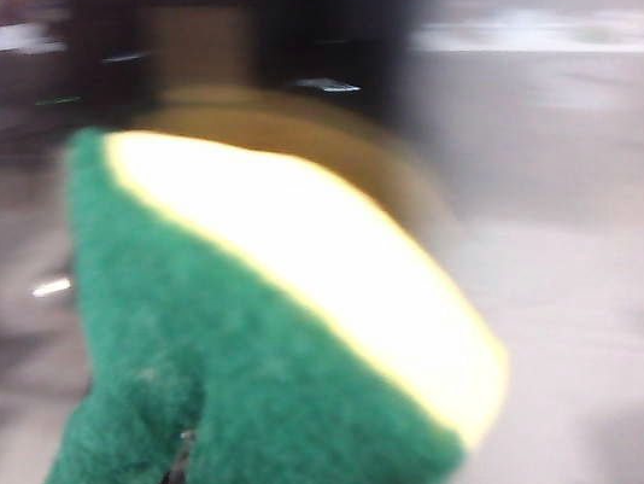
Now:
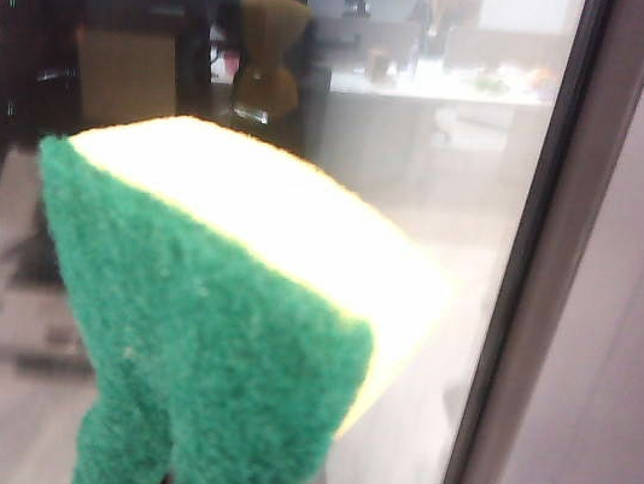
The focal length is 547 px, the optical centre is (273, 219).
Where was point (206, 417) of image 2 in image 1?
moved
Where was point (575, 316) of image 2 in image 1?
out of view
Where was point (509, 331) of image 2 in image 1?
out of view
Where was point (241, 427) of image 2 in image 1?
moved
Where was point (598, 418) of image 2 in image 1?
out of view
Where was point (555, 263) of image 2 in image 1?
out of view
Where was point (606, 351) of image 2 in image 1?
out of view
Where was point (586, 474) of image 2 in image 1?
out of view
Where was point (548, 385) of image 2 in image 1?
out of view
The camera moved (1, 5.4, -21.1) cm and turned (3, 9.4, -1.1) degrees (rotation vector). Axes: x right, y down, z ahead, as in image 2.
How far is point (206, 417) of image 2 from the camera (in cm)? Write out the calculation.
Same point in image 1: it moved, so can't triangulate
Estimated depth ≈ 8.3 cm
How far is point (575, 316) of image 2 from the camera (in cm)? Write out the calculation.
Same point in image 1: out of view, so can't triangulate
Estimated depth ≈ 29.2 cm
